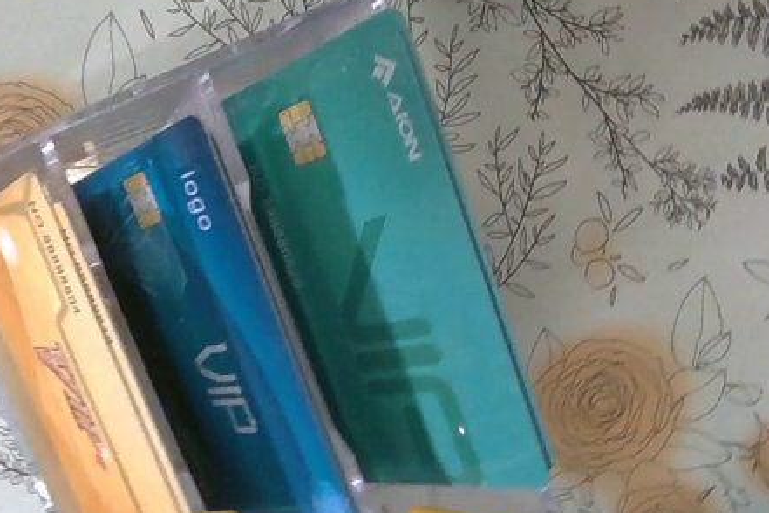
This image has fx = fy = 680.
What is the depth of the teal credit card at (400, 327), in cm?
12.8
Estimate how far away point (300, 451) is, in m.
0.136
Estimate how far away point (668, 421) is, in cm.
19.1
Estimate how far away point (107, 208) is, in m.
0.151
